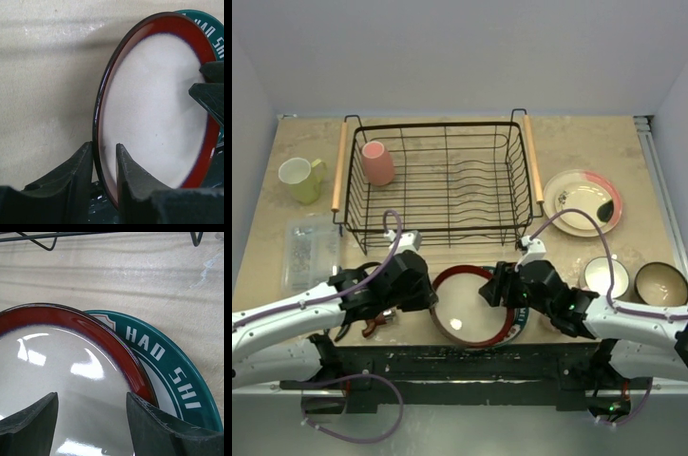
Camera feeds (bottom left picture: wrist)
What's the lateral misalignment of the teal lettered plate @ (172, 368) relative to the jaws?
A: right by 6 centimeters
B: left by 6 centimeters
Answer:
A
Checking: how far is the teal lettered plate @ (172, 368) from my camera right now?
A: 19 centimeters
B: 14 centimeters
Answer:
B
